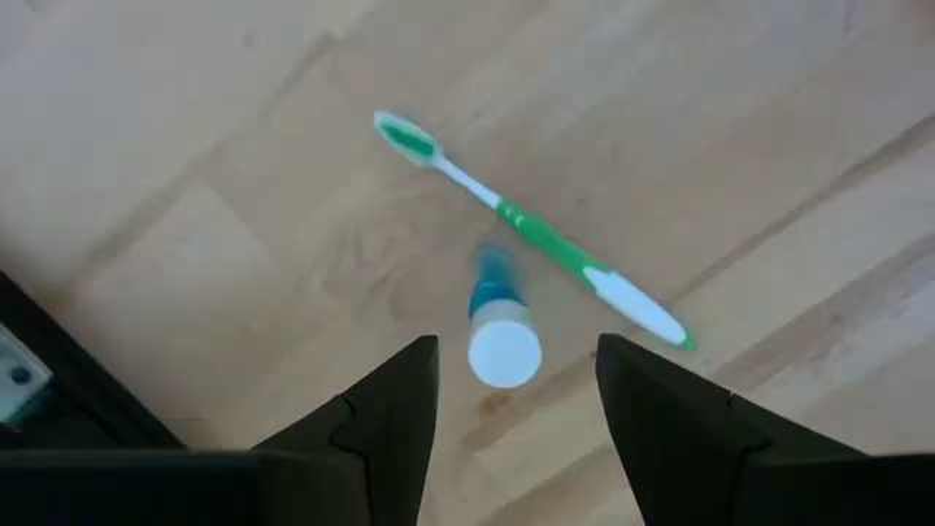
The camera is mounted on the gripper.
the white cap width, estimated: 2 centimetres
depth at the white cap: 14 centimetres
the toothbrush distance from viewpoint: 20 centimetres
